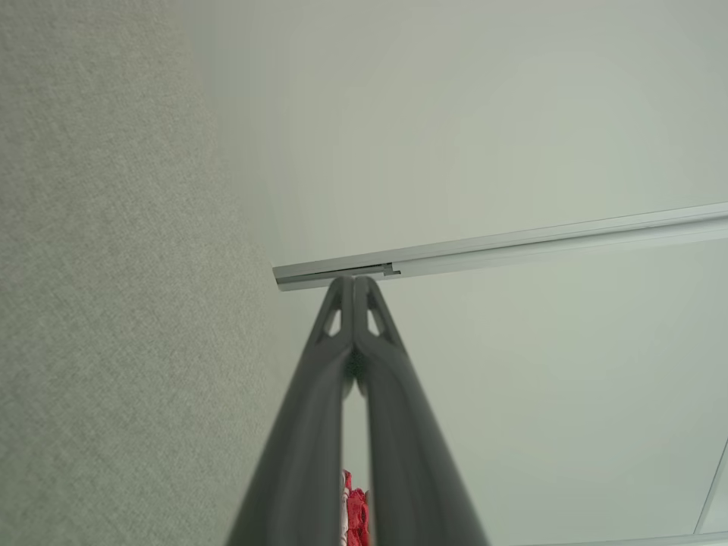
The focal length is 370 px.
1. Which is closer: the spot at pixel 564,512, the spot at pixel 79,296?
spot at pixel 79,296
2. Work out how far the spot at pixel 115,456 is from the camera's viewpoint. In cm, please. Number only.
18.4
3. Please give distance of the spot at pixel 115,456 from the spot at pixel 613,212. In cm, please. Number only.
77.9
